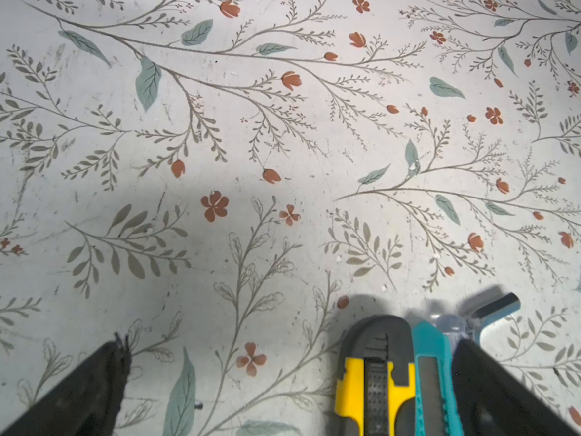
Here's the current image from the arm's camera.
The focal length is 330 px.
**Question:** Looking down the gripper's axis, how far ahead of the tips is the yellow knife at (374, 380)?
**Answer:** The yellow knife at (374, 380): 4.2 centimeters.

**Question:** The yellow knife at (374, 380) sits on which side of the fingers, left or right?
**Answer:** Should be right.

